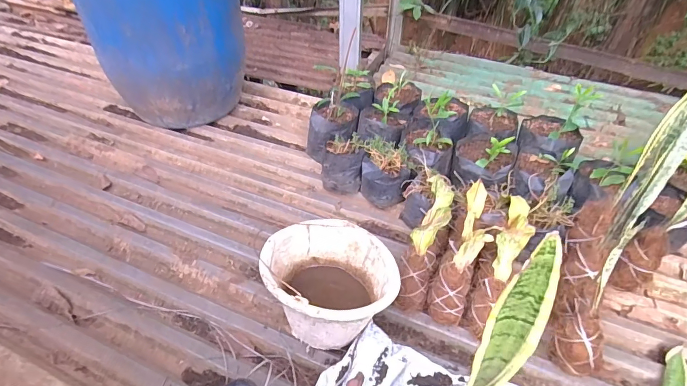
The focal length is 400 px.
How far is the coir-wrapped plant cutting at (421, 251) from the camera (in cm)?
86.0
